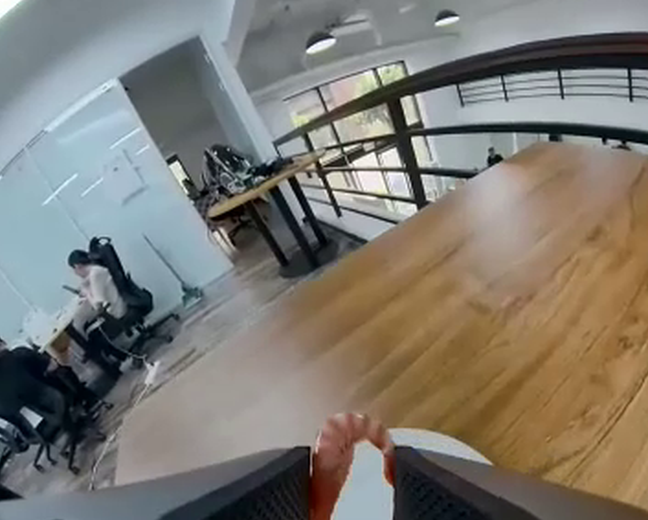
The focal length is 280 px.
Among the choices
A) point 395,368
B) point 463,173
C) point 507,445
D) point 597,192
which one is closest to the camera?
point 507,445

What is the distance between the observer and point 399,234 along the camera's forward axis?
1.243ft

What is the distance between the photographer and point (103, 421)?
1409 millimetres

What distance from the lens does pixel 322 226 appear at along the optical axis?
2.151 metres

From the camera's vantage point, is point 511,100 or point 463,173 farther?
point 511,100

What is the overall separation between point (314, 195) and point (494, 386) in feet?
8.094

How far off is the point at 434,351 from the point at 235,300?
5.992 feet

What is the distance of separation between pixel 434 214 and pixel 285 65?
4.357 m

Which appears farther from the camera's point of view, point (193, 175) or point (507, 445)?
point (193, 175)

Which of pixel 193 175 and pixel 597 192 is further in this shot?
pixel 193 175

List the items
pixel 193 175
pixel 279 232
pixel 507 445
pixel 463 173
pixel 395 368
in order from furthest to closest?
pixel 193 175
pixel 279 232
pixel 463 173
pixel 395 368
pixel 507 445

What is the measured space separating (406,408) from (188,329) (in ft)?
6.606

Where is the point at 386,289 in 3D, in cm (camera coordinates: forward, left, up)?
(29.2, -6.7, -3.1)

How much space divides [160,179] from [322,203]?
4.175ft

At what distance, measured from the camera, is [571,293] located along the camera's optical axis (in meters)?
0.182

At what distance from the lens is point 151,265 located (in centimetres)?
216.6

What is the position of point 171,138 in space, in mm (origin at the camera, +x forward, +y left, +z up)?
(3592, 2065, 1704)

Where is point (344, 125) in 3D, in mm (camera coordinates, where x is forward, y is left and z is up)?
(4862, -321, 2384)

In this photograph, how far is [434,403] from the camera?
6.46 inches

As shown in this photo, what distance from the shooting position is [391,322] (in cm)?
24.7

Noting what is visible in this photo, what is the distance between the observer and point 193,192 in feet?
11.433

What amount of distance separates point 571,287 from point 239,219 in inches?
129.23

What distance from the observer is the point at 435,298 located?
0.248 m
